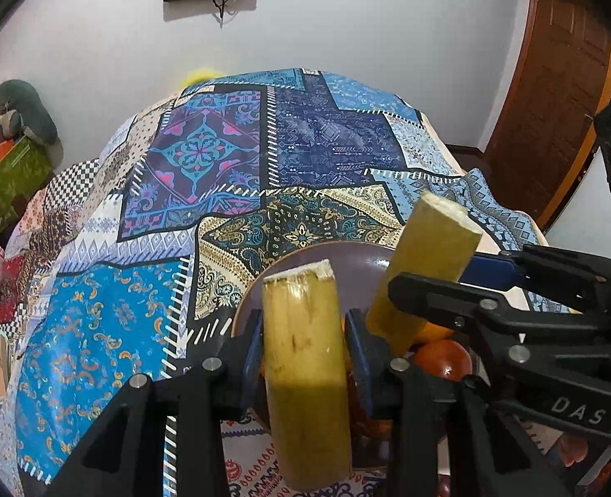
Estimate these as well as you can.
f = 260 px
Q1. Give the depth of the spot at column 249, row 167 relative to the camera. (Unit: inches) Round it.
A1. 13 inches

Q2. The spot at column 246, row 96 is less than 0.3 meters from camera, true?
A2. No

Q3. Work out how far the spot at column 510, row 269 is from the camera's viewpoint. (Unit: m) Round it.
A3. 0.10 meters

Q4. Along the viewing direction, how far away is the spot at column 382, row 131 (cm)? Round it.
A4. 38 centimeters

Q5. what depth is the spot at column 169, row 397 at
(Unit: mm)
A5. 62 millimeters

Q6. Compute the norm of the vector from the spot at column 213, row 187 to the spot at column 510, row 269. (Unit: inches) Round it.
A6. 12 inches

